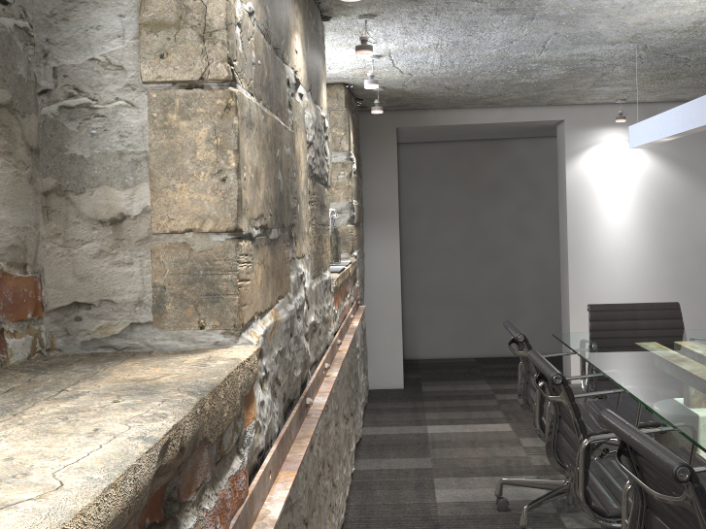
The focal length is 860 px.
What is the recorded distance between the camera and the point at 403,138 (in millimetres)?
7472

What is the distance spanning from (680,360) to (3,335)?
8.86 feet

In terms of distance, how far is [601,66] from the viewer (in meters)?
4.84

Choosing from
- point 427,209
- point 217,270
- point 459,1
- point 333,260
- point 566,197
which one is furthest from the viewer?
point 427,209

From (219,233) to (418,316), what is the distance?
6472 millimetres

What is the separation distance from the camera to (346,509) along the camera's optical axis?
13.0 feet

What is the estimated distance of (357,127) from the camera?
633 centimetres

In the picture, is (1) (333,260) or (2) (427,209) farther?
(2) (427,209)

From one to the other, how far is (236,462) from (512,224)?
22.0ft

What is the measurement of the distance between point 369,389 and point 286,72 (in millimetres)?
4556

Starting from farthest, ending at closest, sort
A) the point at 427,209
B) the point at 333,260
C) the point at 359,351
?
the point at 427,209
the point at 359,351
the point at 333,260

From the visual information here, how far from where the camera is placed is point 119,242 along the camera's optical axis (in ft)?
5.28

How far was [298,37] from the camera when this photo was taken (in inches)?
104

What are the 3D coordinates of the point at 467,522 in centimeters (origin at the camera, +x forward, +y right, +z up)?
(370, 49, -110)

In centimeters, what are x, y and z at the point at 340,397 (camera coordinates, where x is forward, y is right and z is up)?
(396, -6, -60)

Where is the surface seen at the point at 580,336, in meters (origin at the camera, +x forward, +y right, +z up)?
(4.17, 1.11, -0.35)

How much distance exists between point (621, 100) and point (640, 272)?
1.32m

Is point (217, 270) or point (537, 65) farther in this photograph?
point (537, 65)

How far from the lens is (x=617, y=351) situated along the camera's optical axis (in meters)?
3.67

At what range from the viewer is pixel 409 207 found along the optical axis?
7.96 metres

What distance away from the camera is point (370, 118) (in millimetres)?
6580

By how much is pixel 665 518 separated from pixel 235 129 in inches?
49.8

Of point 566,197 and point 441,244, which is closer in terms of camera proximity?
point 566,197
